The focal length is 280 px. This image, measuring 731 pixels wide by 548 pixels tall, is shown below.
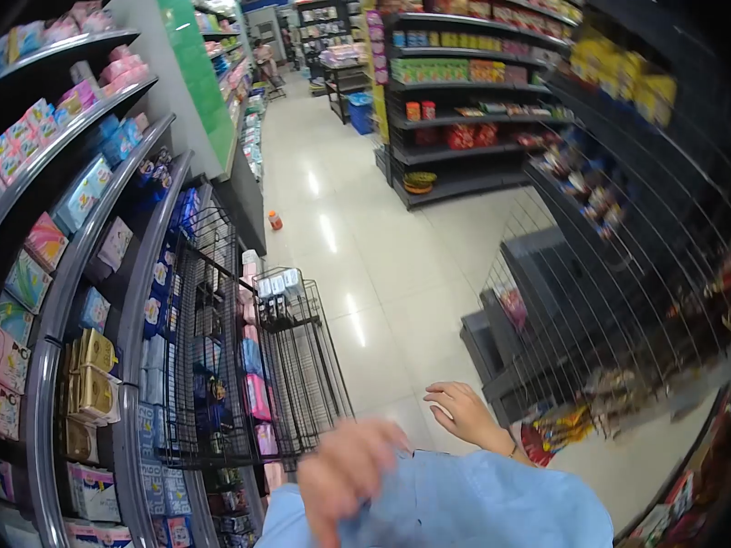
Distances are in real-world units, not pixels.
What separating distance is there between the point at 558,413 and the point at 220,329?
1473mm

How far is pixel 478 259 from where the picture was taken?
200.9 centimetres

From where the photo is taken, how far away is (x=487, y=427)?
357 millimetres

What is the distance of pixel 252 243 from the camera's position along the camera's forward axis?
1.942 meters

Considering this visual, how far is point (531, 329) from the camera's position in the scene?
825 millimetres

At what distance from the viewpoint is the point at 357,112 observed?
298.5cm

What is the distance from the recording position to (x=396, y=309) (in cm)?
172.8

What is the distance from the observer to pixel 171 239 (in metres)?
0.956

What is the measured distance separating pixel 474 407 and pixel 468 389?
44mm

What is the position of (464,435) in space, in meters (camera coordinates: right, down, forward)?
(0.159, 0.251, 0.369)

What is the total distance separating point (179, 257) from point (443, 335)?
136.6 cm

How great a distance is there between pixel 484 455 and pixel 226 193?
1823 millimetres

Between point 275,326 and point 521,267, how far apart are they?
1.008 meters

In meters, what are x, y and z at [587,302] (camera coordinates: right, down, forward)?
(0.557, 0.063, 0.535)

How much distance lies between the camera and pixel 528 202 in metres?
0.701

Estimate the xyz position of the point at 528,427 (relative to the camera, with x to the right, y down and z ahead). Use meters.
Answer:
(0.742, 0.677, 0.964)

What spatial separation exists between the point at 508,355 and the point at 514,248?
1.493 ft

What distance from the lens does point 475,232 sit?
208.8cm
